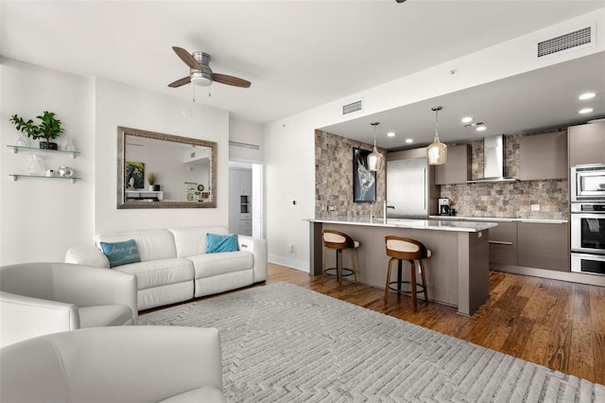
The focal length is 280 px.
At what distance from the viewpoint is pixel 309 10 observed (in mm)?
2383

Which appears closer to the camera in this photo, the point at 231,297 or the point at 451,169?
the point at 231,297

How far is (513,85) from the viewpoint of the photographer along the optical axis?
3.03 m

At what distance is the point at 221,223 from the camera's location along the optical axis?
4.82 m

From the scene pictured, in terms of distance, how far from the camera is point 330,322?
273cm

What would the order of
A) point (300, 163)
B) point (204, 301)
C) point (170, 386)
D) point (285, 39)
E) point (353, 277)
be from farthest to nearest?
1. point (300, 163)
2. point (353, 277)
3. point (204, 301)
4. point (285, 39)
5. point (170, 386)

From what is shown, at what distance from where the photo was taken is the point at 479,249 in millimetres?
3221

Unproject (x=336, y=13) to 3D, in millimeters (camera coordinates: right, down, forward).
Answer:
(293, -1637, 2418)

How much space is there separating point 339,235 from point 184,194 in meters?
2.51

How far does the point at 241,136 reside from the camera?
5.43 meters

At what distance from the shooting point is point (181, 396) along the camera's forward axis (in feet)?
3.34

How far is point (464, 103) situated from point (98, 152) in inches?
189

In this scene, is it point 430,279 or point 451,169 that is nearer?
point 430,279

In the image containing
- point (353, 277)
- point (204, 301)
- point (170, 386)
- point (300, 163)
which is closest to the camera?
point (170, 386)

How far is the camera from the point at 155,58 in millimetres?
3148

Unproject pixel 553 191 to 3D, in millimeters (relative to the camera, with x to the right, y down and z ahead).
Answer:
(4400, -174, 4859)

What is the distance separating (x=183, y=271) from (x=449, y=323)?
296 cm

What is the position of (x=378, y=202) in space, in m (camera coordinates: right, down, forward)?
(1.71, 0.03, 6.21)

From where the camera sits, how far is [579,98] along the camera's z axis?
11.2ft

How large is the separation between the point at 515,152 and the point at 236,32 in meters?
5.34

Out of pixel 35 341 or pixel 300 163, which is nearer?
pixel 35 341

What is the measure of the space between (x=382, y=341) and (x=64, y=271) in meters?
2.52

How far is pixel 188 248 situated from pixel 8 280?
224 centimetres
